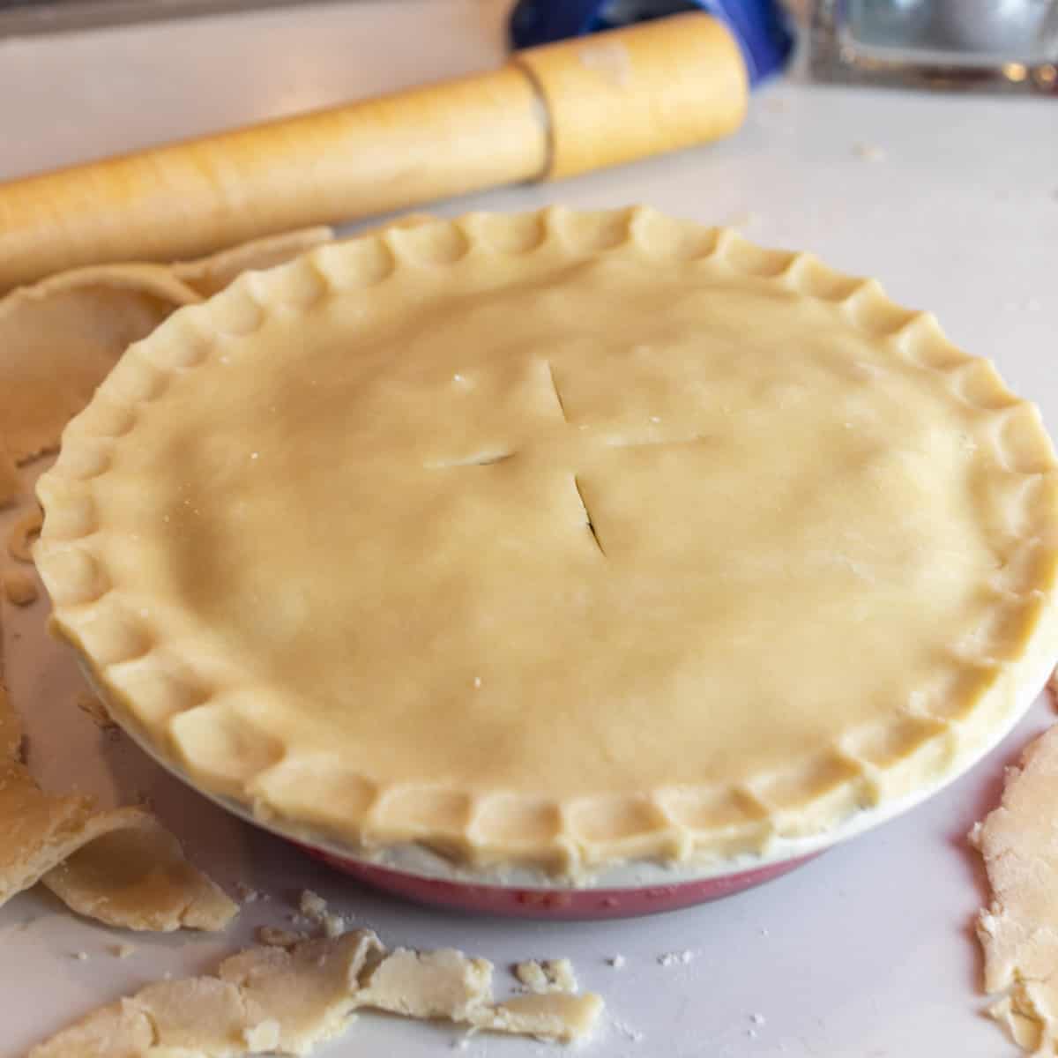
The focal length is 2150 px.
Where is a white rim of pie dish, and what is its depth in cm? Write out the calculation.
Pixel: (618, 871)
Edges: (174, 774), (1017, 723)
Span in the image = √((1017 - 174)² + (774 - 723)²) = 845 px
Real span ≈ 20.5 cm
Depth = focal length × real span / span in the image = 2150 × 20.5 / 845 = 52.2 cm
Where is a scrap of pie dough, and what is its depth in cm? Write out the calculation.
Pixel: (473, 996)
Edges: (369, 975), (593, 1022)
Span in the image = √((593 - 369)² + (1022 - 975)²) = 229 px
Real span ≈ 5.8 cm
Depth = focal length × real span / span in the image = 2150 × 5.8 / 229 = 54.5 cm
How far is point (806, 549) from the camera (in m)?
0.58
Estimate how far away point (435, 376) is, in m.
0.63
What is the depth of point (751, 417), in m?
0.62
